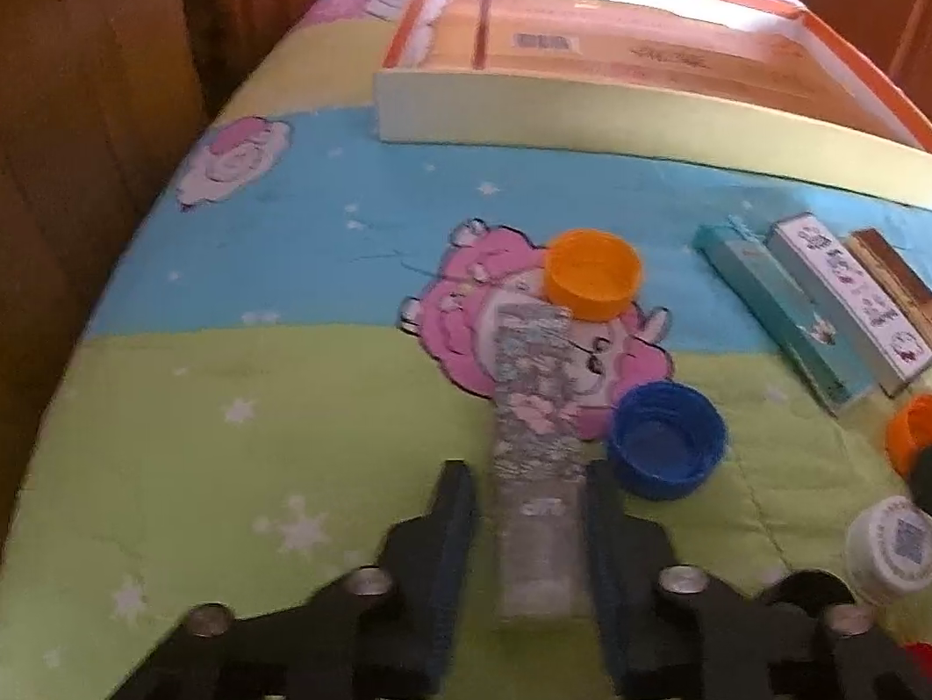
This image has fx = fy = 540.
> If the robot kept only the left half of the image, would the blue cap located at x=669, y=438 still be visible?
No.
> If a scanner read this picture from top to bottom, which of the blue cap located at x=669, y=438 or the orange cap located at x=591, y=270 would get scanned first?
The orange cap.
